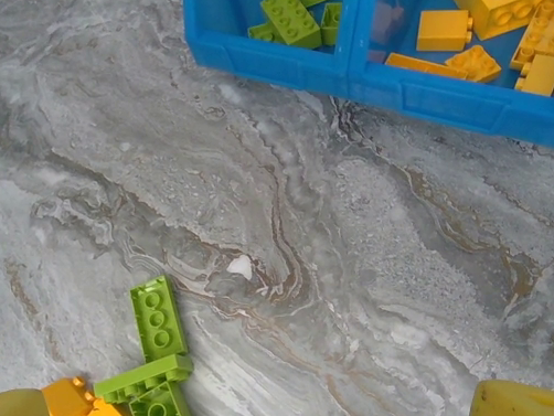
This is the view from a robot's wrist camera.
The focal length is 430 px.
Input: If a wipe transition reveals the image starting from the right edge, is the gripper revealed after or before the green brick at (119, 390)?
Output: Before.
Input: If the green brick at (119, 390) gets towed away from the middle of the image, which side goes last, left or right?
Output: Right.
